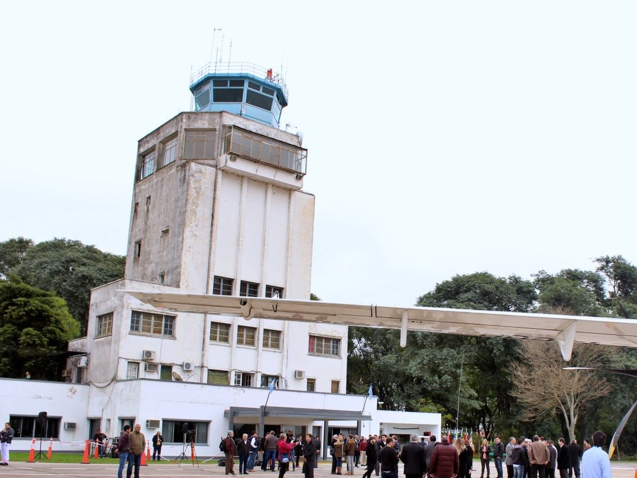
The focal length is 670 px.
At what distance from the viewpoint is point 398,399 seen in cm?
5692

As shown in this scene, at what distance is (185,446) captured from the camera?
33.1m

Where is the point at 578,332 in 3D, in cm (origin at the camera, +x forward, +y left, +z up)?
(1265, -488, -176)

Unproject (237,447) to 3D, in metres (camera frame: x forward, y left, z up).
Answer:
(27.78, 3.34, -8.58)

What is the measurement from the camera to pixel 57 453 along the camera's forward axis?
105 ft

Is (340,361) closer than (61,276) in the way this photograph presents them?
Yes

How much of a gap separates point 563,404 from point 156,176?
33.0 m

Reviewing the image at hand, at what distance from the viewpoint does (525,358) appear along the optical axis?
158 feet

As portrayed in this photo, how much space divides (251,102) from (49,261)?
2602 cm

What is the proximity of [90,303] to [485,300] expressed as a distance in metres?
31.5

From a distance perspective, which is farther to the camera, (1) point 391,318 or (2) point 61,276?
(2) point 61,276

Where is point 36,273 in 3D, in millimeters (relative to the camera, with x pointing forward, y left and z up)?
(58920, 24603, -2988)

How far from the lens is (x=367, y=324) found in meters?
13.4

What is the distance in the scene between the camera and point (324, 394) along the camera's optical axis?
38.4 m

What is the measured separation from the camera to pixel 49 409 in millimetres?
34136

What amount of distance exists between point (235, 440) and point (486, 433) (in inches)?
1374

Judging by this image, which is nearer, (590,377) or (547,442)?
(547,442)

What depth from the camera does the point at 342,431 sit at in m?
39.9

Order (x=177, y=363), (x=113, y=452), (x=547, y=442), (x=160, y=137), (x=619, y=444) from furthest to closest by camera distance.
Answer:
(x=619, y=444) > (x=160, y=137) > (x=177, y=363) > (x=113, y=452) > (x=547, y=442)

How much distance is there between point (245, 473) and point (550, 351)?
27.2 meters

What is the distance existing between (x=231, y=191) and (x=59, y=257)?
2576 centimetres

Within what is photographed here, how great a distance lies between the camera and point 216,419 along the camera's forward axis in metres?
34.7

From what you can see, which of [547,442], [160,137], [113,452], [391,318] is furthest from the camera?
[160,137]
